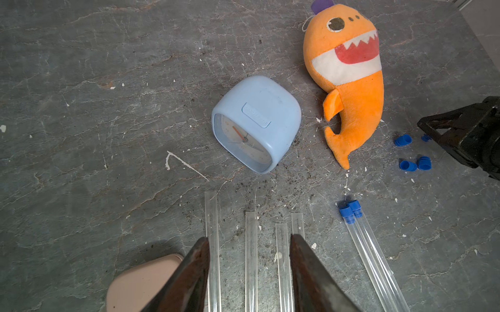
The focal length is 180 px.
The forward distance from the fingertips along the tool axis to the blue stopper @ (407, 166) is 180 mm.
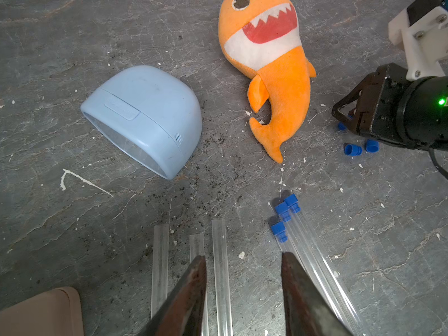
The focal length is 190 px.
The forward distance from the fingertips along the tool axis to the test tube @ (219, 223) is 102 mm.
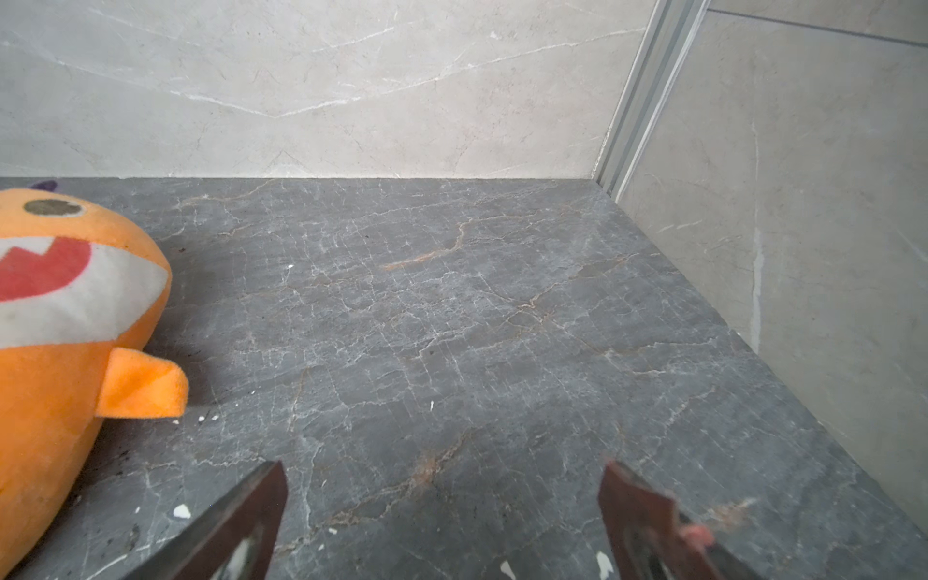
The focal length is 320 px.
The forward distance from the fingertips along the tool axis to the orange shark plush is 85 mm.
